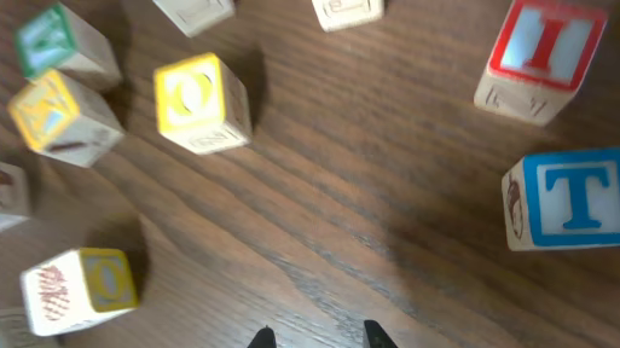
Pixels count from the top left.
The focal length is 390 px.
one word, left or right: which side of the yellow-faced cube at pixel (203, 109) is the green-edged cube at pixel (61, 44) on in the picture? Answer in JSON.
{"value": "left"}
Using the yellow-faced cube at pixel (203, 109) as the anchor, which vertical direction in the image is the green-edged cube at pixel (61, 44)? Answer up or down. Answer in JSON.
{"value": "up"}
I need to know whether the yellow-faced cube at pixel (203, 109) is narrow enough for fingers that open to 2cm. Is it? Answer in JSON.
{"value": false}
